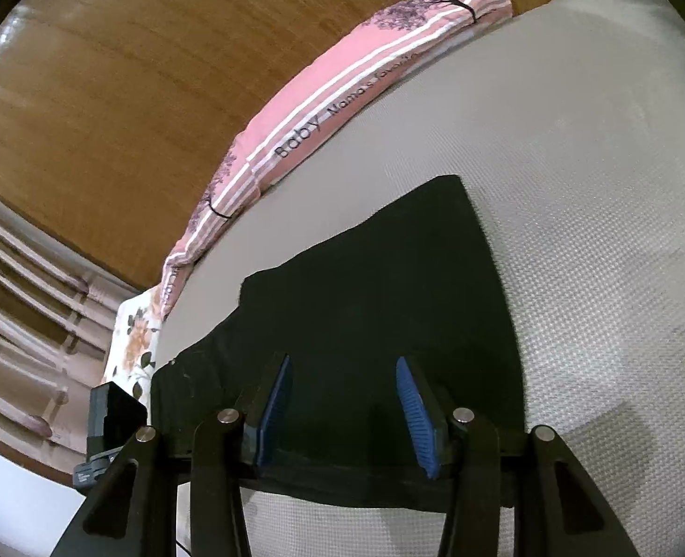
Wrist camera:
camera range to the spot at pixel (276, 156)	45.1cm
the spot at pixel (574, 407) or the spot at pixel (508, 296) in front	The spot at pixel (574, 407)
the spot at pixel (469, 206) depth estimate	18.7cm
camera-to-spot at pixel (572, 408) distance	9.6cm
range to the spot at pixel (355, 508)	14.6cm
